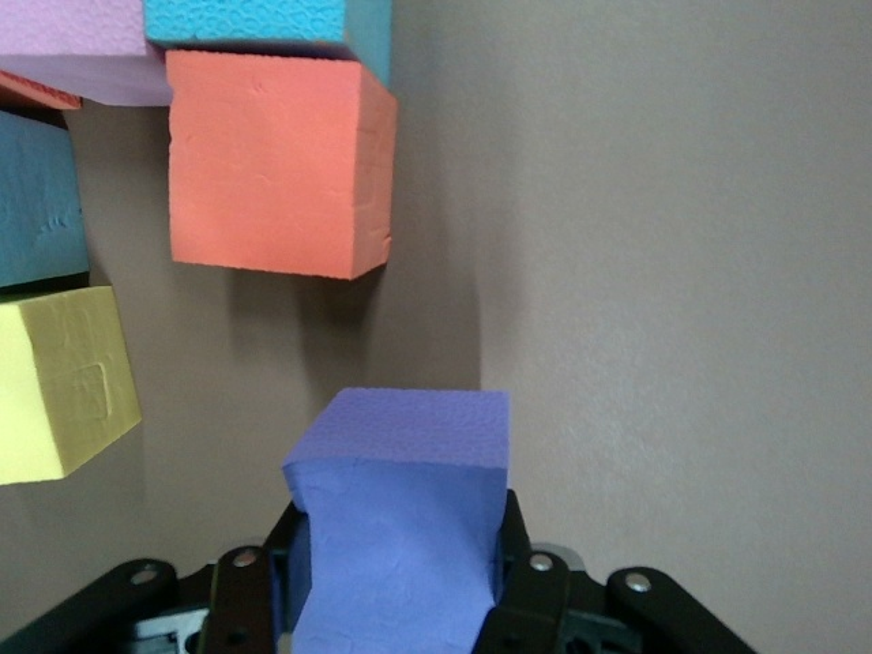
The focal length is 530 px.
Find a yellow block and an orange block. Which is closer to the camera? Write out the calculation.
Yellow block: at (68, 391), depth ≈ 19.1 cm
Orange block: at (282, 146), depth ≈ 15.2 cm
Compare the depths: 15.2 < 19.1
Closer: orange block
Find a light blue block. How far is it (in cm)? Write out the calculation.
Pixel: (41, 207)
Opposite edges: (44, 124), (44, 278)
Apparent size = 278 − 124 = 154 px
Real size ≈ 5.9 cm
Distance from the camera = focal length × real size ÷ apparent size = 530 × 5.9 ÷ 154 = 20.3 cm
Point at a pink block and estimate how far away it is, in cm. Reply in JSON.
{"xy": [83, 48], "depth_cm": 14.9}
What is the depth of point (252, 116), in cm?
15.1
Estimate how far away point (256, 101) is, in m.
0.150
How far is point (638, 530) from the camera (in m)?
0.230
